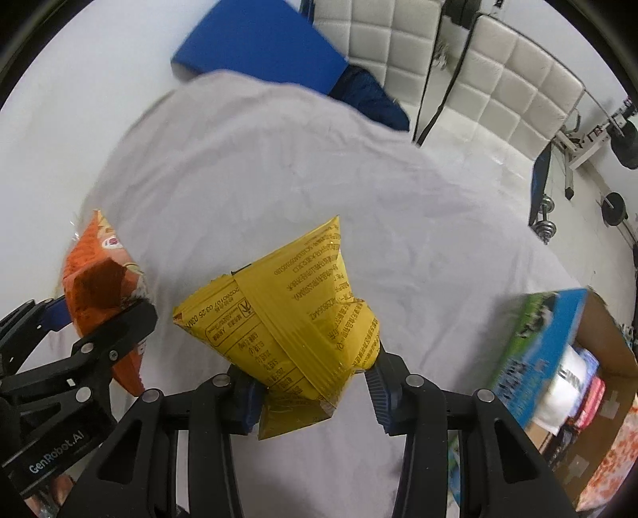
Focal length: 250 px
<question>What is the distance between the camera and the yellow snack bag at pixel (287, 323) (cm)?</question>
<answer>I'd say 8.1 cm.</answer>
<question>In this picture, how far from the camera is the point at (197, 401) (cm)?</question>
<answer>Estimated at 6.4 cm.</answer>
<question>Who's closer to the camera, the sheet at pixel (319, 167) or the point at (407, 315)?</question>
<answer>The nearer one is the point at (407, 315).</answer>
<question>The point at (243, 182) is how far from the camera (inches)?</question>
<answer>11.4 in, roughly.</answer>
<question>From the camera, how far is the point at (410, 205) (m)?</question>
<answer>Maybe 0.267 m.</answer>
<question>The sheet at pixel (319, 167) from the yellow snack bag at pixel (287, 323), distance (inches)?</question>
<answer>I'd say 9.9 in.</answer>
